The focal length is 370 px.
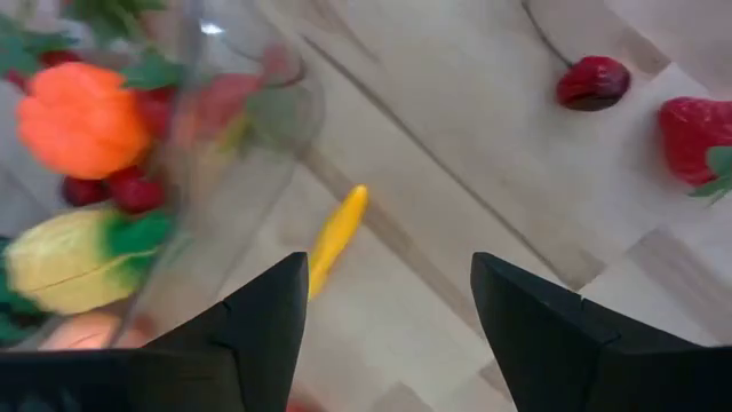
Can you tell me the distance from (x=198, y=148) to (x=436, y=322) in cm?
14.7

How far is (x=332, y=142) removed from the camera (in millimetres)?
177

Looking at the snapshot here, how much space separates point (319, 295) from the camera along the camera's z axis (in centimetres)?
18.9

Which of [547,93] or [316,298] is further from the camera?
[316,298]

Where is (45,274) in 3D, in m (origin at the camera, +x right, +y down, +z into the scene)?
(-0.145, 0.032, 0.168)

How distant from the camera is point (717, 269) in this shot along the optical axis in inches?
5.78

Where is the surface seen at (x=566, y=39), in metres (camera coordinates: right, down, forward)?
(0.082, -0.066, 0.148)

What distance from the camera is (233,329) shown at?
0.062 m

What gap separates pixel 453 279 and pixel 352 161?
72 mm

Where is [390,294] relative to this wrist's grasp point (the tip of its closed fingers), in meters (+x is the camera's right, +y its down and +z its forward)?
(0.003, 0.025, 0.071)

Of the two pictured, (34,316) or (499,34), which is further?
(34,316)

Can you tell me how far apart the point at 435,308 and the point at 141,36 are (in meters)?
0.191

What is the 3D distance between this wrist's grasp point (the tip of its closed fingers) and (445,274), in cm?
7.0

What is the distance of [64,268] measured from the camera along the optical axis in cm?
16.7

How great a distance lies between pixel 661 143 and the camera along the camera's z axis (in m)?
0.145

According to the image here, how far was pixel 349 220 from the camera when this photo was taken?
6.74 inches

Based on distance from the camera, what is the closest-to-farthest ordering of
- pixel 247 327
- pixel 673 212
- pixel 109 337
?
1. pixel 247 327
2. pixel 673 212
3. pixel 109 337

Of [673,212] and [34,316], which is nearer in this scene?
[673,212]

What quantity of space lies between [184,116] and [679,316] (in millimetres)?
236

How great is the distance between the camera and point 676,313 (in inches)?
5.99

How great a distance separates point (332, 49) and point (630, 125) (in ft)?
0.424

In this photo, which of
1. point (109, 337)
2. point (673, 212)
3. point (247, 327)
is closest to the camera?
point (247, 327)

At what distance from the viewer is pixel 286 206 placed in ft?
0.612

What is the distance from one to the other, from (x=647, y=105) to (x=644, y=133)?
0.011 meters

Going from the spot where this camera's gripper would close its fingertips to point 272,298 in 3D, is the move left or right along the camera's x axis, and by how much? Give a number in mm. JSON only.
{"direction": "left", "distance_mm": 29}

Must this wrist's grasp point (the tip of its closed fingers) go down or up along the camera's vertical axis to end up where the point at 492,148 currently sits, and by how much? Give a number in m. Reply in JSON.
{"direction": "up", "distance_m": 0.043}

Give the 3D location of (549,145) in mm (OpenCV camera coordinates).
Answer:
(78, -24, 155)
